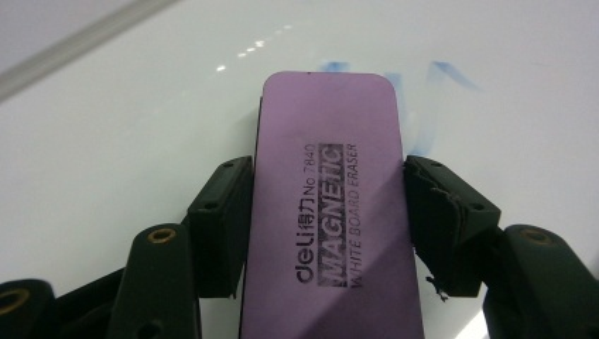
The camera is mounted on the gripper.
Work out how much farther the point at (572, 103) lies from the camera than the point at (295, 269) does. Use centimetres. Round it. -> 7 cm
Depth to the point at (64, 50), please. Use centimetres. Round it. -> 16 cm
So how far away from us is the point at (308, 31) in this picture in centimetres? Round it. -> 17 cm
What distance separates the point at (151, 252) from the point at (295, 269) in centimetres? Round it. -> 4 cm
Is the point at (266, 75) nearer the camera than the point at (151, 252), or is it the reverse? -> the point at (151, 252)
